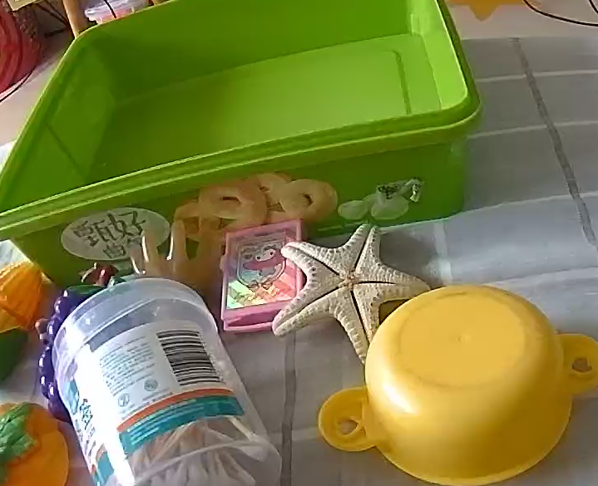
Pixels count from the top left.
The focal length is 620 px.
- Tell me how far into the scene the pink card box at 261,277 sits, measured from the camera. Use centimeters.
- About 27.6 centimeters from the camera.
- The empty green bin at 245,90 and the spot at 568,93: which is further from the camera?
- The empty green bin at 245,90, by depth.
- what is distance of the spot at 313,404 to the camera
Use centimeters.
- That's 24.1 centimeters.
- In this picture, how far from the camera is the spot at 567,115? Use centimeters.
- 32.4 centimeters or so.
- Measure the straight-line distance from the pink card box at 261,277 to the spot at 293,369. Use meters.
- It's about 0.045 meters.
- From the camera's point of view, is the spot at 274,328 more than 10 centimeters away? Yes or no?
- yes
